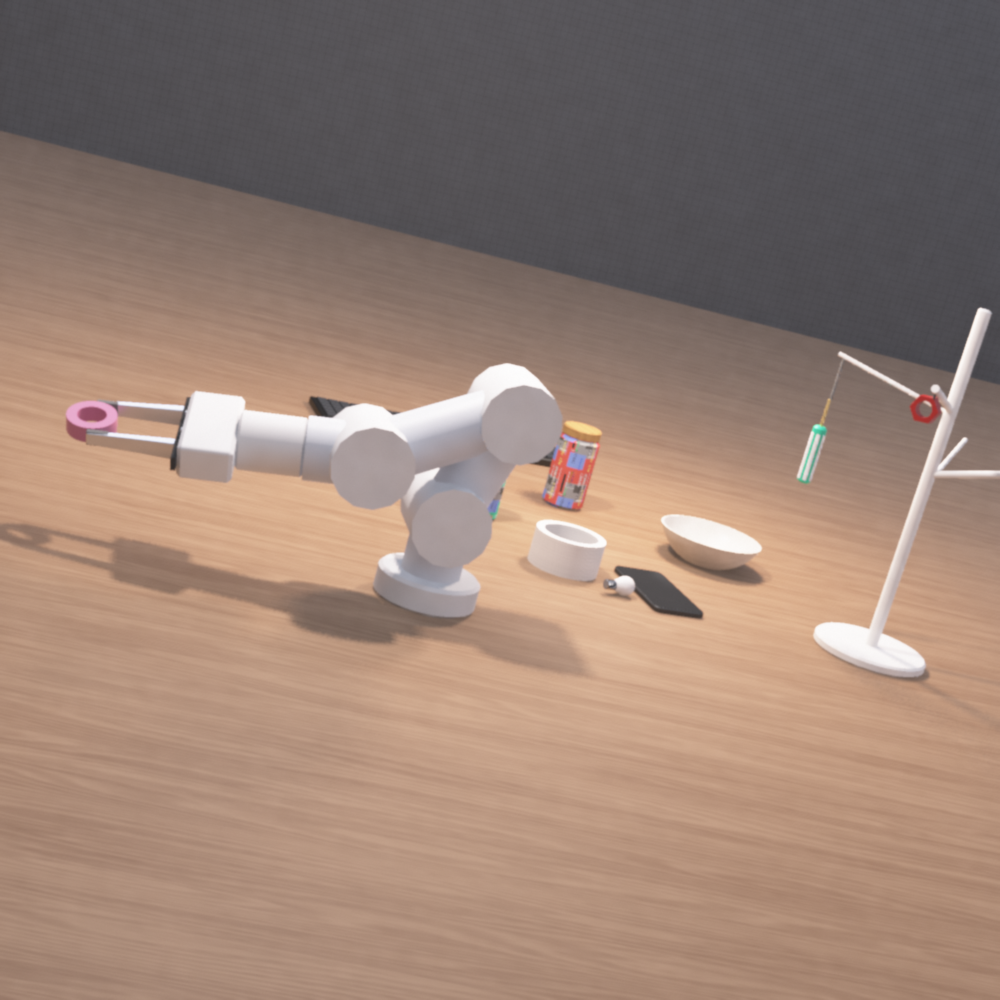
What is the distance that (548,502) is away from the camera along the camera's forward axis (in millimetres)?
2513

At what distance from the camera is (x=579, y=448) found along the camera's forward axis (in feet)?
8.131

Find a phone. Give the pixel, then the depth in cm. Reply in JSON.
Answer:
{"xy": [660, 592], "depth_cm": 219.3}

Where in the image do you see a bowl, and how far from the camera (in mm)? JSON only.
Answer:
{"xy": [709, 536], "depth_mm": 2488}

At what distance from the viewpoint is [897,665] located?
213.7cm

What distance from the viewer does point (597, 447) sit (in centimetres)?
249.3

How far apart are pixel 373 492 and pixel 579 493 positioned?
75.2 centimetres

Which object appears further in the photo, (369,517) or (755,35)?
(755,35)

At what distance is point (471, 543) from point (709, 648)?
1.193ft

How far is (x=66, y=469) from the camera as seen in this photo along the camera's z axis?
2.059m

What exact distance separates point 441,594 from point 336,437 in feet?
0.730

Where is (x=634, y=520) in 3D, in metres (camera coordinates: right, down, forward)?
(0.209, 0.032, 2.560)

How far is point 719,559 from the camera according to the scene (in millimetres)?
2365

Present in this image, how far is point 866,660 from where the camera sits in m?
2.126

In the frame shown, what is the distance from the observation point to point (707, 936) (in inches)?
52.33

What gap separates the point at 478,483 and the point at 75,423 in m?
0.449

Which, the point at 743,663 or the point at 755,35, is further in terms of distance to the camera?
the point at 755,35

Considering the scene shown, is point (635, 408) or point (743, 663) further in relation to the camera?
point (635, 408)

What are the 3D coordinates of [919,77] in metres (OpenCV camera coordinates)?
(1.369, -1.379, 5.375)
